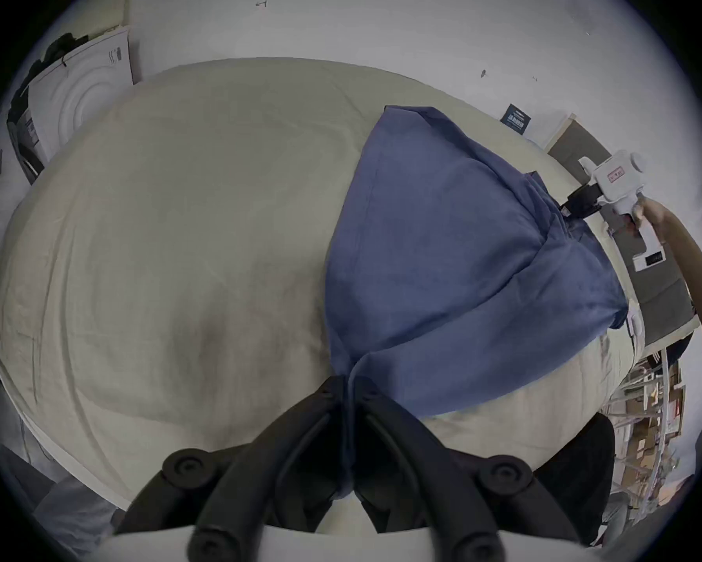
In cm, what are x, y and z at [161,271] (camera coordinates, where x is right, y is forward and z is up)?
(-13.2, 11.8, 0.7)

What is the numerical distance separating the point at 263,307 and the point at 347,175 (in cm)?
14.0

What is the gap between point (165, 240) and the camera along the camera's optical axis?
0.413 ft

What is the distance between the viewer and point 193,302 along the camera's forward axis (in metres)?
0.120

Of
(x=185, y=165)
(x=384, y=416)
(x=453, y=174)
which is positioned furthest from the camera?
(x=453, y=174)

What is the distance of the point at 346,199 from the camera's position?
18.0cm

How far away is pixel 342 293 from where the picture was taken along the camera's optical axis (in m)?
0.148

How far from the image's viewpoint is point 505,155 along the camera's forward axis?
39.0 centimetres

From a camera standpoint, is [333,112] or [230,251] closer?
[230,251]

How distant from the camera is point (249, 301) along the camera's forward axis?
0.426 feet

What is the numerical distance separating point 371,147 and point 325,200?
0.342 ft

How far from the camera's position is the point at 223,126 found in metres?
0.197

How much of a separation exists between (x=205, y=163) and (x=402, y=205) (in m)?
0.193

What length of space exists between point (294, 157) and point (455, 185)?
17.5cm

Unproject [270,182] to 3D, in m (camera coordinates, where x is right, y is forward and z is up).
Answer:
(-0.067, 0.168, 0.083)

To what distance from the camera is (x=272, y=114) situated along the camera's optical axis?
8.83 inches

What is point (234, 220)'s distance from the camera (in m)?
0.147

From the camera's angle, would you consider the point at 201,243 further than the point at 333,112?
No

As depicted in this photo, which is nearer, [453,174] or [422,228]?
[422,228]

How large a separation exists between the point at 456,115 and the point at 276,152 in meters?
0.541

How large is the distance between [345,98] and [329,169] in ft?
0.777

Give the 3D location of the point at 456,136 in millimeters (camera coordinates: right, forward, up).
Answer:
(157, 262, 215)

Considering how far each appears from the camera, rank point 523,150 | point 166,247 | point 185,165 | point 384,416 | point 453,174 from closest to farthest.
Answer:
point 384,416 → point 166,247 → point 185,165 → point 453,174 → point 523,150
